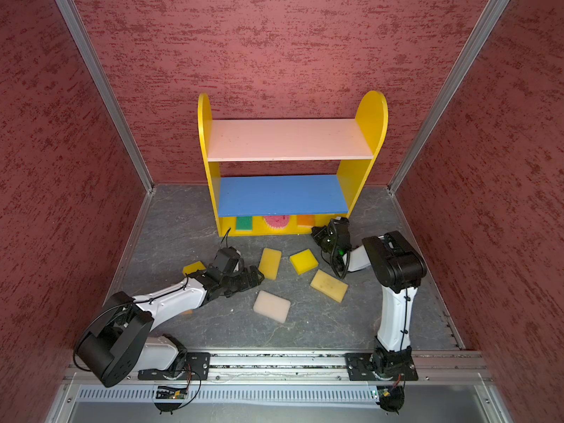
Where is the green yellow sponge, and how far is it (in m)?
(243, 224), 1.061 m
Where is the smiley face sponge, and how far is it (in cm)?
(279, 222), 103.6 cm
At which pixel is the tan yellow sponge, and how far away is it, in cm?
(334, 289), 89.1 cm
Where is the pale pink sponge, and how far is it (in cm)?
(275, 308), 85.5 cm
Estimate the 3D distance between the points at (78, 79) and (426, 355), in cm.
137.4
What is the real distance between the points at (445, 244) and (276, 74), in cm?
85.2
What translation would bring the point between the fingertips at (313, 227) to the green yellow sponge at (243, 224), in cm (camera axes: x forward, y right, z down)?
-0.3, -29.2, -1.6
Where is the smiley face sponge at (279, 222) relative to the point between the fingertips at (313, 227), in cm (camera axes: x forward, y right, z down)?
-2.7, -14.6, -2.2
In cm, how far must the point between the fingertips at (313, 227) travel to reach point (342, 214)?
13.3
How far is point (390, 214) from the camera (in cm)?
114.3
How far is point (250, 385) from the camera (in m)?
0.729
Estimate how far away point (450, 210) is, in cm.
91.6
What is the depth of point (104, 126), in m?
0.922
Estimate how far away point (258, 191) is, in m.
1.016
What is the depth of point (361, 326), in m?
0.832
